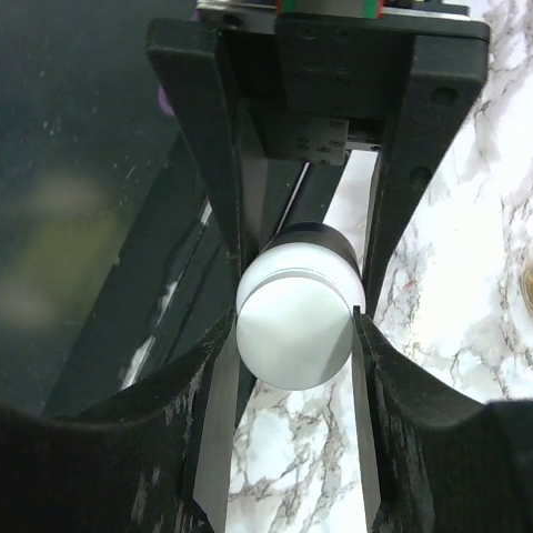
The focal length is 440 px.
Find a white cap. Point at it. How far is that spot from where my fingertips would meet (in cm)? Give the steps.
Where the fingertips would meet: pixel (297, 326), depth ≈ 14.9 cm
White cap: pixel (297, 328), depth ≈ 14.1 cm
Ahead = object depth − fingertip depth = 14.1 − 14.9 = -0.8 cm
Right of the fingertips ≈ 0.0 cm
Down from the fingertips ≈ 0.0 cm
Straight-line distance = √(ahead² + right² + down²) = √((-0.8)² + 0.0² + 0.0²) = 0.8 cm
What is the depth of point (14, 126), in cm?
42.5
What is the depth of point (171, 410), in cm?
7.5
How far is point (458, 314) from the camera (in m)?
0.369
